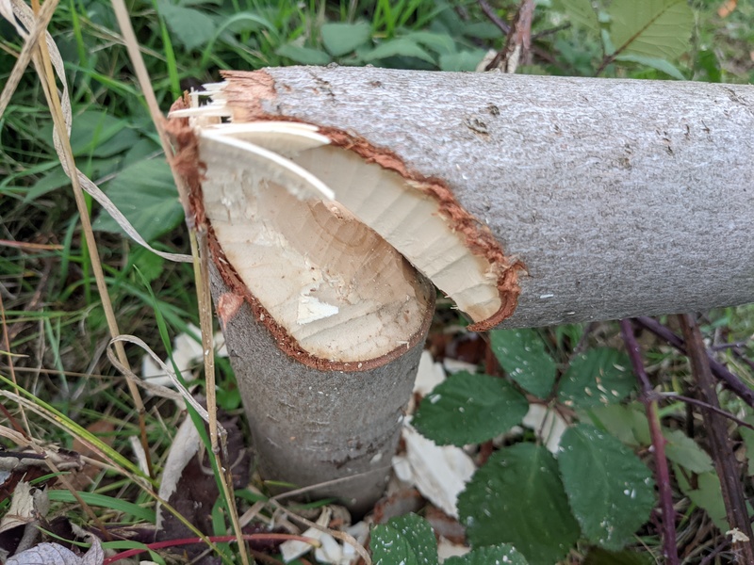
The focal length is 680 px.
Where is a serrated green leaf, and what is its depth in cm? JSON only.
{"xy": [604, 486], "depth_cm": 40.0}
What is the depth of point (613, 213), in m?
0.276
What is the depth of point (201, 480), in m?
0.441
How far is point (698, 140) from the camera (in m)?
0.286
